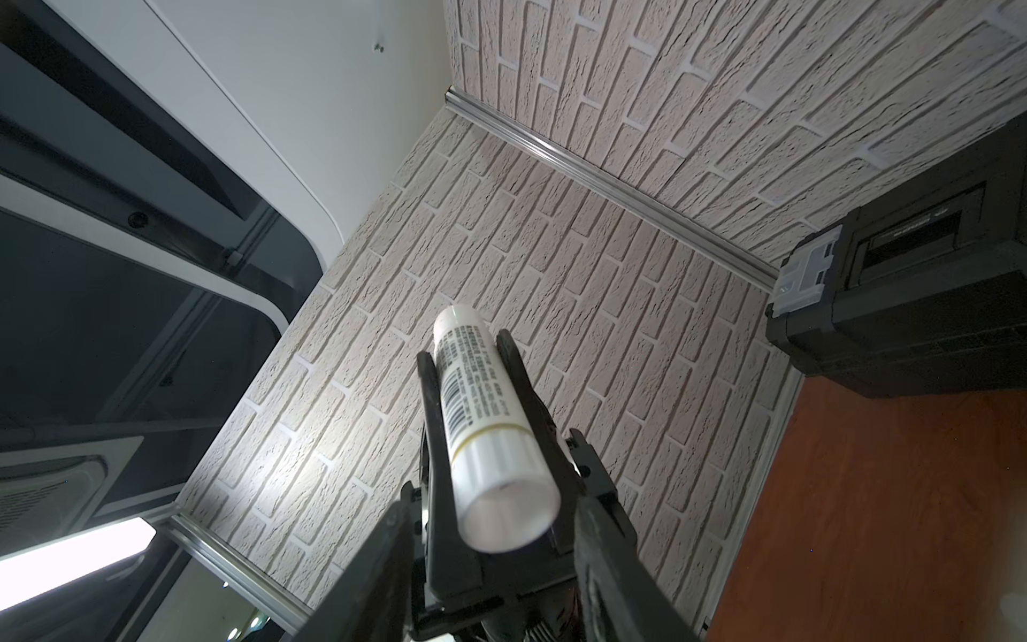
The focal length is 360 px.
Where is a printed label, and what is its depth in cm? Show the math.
Location: (472, 384)
Edge pixels: (441, 393), (500, 382)
Apparent span = sqrt((500 - 441)**2 + (393 - 382)**2) = 60 px
Physical span ~ 2.0 cm
Distance = focal length * physical span / apparent span = 360 * 2.0 / 60 = 12.0 cm
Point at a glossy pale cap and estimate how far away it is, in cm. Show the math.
Location: (508, 500)
Edge pixels: (456, 511), (549, 470)
Apparent span = sqrt((549 - 456)**2 + (511 - 470)**2) = 102 px
Physical span ~ 2.4 cm
Distance = focal length * physical span / apparent span = 360 * 2.4 / 102 = 8.5 cm
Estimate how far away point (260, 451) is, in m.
0.731
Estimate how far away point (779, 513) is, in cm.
60.0
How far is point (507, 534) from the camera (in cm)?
9.0
